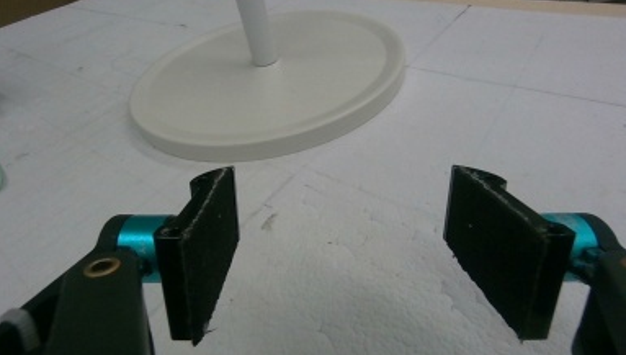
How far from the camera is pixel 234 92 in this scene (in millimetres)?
241

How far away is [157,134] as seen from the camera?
0.215 metres

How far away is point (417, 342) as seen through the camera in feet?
0.392

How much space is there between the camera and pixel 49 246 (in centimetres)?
17.3

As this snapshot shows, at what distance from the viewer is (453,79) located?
24.1 centimetres

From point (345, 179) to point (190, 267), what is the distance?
12.3 centimetres

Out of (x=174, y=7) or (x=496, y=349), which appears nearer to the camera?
(x=496, y=349)

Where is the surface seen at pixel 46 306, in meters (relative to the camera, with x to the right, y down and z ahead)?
(-0.047, 0.023, 0.061)

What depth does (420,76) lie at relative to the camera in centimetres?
24.9

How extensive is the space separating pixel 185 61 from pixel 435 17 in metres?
0.224

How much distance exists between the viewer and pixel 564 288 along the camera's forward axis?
11.4 cm

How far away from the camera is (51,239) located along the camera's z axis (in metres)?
0.176

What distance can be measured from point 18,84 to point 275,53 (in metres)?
0.273

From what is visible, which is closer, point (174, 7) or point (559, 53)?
point (559, 53)

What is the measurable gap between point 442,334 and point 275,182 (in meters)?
0.105

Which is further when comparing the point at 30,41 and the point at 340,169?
the point at 30,41

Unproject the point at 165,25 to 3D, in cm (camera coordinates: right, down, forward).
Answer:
(-17.4, -17.9, 41.4)

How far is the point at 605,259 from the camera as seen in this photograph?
0.205 ft

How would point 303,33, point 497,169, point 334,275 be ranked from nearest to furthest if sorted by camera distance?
point 334,275, point 497,169, point 303,33

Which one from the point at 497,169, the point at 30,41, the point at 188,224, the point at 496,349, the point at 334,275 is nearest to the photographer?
the point at 188,224

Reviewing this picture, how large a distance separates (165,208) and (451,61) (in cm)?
21.7

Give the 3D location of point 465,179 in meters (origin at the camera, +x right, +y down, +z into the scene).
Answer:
(0.038, 0.000, 0.090)

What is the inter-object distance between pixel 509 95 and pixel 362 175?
11.2 cm
